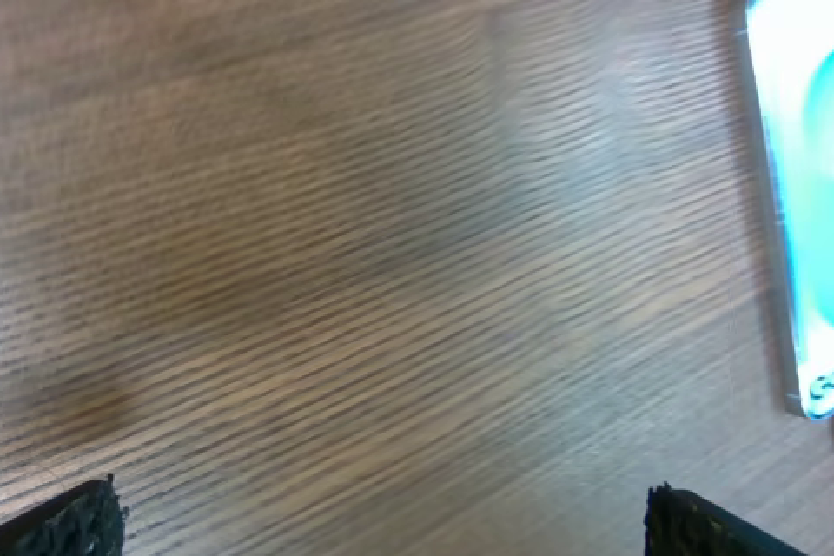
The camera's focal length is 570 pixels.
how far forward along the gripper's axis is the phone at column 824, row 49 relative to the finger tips 11.8 cm.
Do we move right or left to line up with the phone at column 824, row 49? Right.
